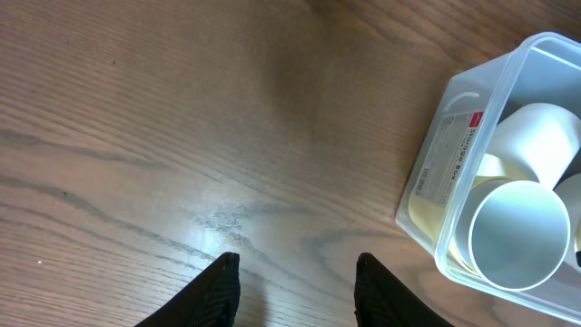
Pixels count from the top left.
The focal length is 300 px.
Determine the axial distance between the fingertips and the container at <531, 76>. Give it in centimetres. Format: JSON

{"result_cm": 16.9}

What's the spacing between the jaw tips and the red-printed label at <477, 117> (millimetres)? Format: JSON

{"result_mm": 189}

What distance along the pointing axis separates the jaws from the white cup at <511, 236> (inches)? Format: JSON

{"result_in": 4.0}

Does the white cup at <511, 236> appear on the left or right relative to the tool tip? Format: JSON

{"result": "right"}

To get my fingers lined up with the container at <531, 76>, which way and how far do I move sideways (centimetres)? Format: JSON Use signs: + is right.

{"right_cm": 19.0}

